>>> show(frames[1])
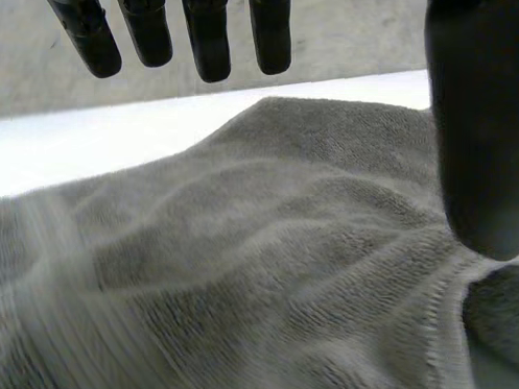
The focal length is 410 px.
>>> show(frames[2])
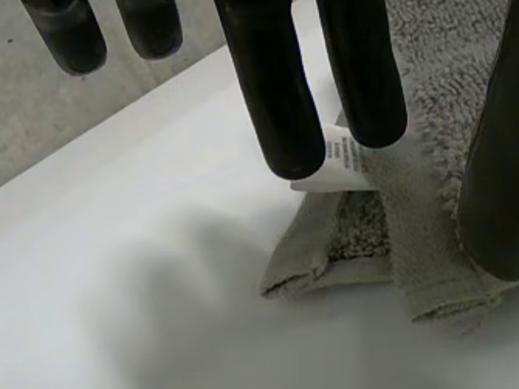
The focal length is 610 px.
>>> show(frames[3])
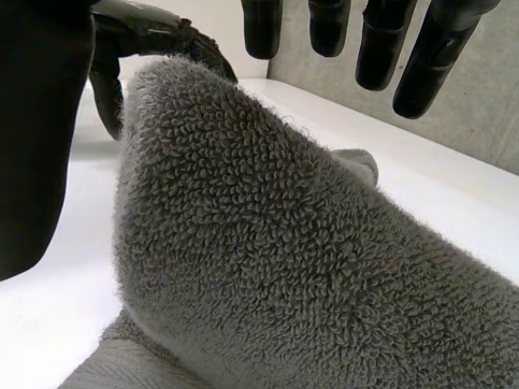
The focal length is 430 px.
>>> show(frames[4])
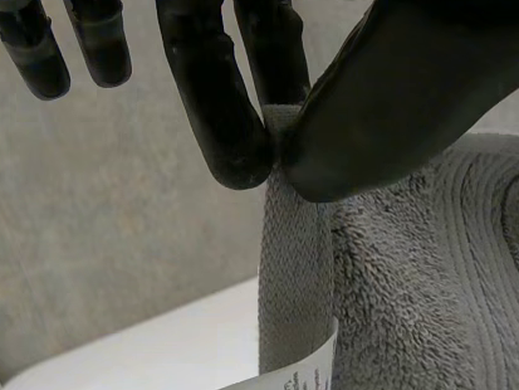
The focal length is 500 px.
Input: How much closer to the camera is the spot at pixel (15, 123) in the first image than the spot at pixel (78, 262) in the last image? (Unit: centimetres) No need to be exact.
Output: 10 centimeters
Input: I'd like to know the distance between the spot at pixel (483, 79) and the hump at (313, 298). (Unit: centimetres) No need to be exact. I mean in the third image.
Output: roughly 67 centimeters
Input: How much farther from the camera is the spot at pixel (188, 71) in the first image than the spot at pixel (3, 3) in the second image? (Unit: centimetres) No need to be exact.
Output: 22 centimeters
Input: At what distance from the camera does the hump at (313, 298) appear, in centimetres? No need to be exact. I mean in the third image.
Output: roughly 10 centimeters
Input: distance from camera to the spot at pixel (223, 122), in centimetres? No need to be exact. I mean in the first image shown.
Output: roughly 59 centimeters
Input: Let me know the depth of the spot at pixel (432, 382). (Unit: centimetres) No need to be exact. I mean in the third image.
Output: roughly 10 centimeters
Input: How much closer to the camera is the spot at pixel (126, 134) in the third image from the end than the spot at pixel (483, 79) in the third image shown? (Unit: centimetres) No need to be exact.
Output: 20 centimeters
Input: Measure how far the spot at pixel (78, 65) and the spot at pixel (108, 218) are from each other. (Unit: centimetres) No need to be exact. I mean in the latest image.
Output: roughly 21 centimeters
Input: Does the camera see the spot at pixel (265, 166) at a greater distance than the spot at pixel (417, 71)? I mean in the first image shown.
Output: no
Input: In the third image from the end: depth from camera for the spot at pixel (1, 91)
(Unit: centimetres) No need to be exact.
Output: roughly 51 centimeters
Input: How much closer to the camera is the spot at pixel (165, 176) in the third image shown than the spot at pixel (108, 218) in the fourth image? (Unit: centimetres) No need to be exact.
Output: 63 centimeters
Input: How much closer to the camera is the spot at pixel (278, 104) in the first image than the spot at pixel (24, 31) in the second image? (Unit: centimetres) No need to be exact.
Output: 11 centimeters
